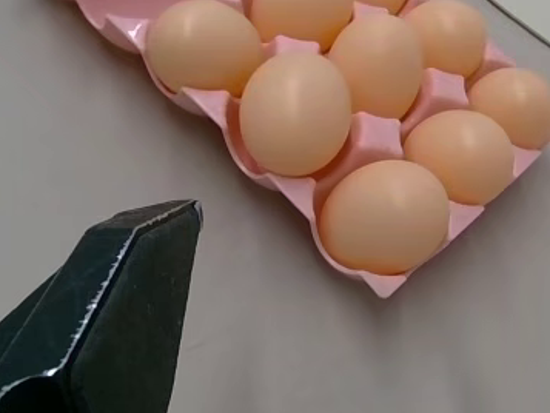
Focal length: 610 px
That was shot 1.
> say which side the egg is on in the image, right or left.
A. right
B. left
A
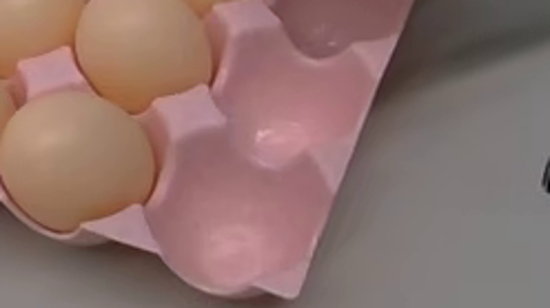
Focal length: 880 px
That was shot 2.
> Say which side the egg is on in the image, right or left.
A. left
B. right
A
